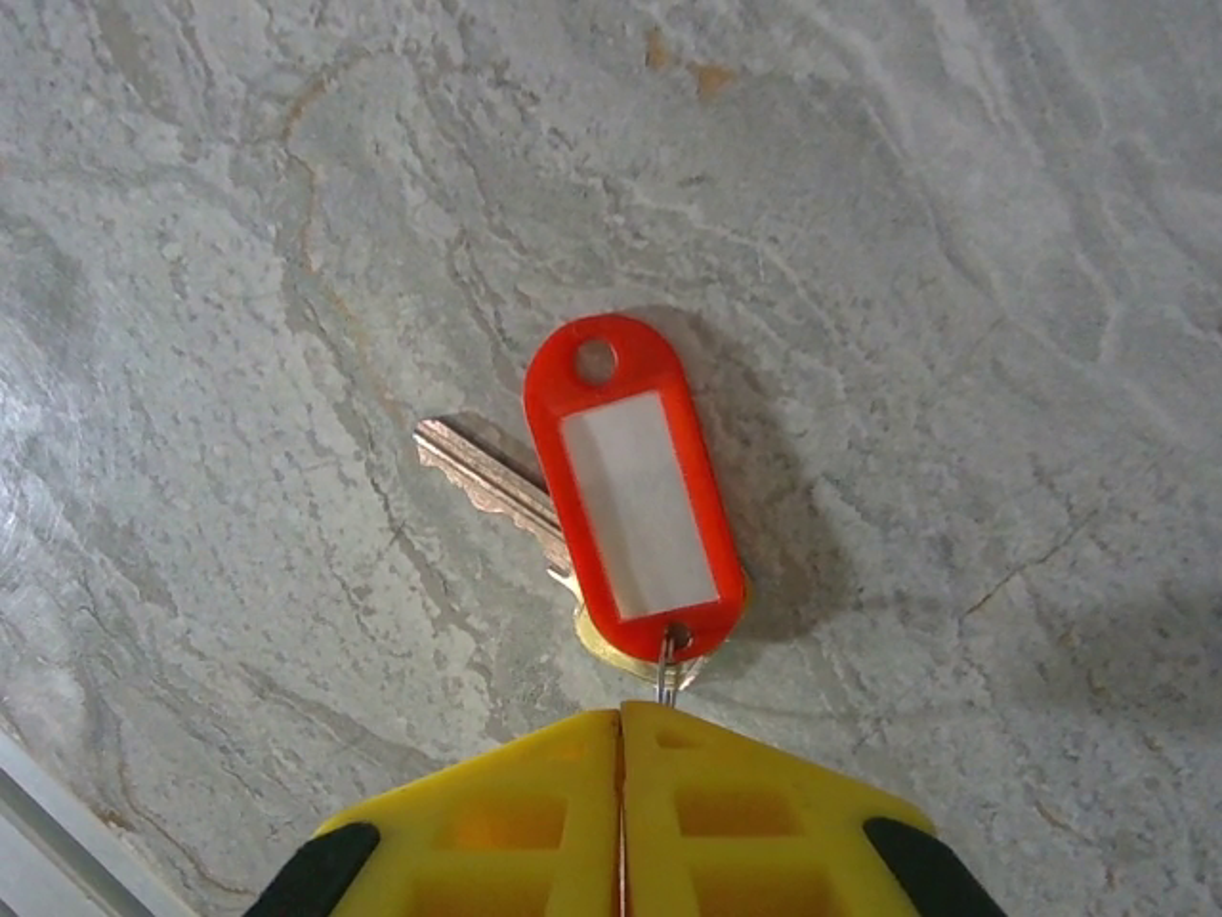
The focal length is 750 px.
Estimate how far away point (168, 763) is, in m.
0.14
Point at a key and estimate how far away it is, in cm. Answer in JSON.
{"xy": [503, 488], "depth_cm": 10.8}
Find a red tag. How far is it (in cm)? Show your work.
Location: (613, 428)
Edges: (582, 319), (685, 659)
Span in pixels = √((685 - 582)² + (659 - 319)²) = 355 px
Physical span ≈ 4.9 cm
Depth = focal length × physical span / span in pixels = 750 × 4.9 / 355 = 10.4 cm
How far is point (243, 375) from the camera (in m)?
0.11
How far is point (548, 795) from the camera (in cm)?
7.1
